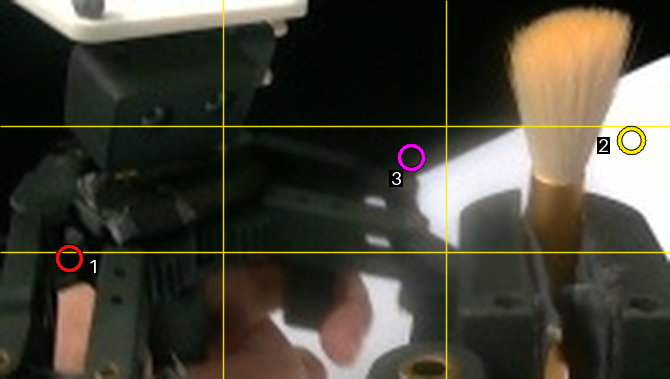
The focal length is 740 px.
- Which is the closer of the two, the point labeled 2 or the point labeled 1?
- the point labeled 1
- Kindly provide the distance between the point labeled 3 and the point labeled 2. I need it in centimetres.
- 75.2 cm
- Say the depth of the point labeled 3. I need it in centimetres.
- 125.4 cm
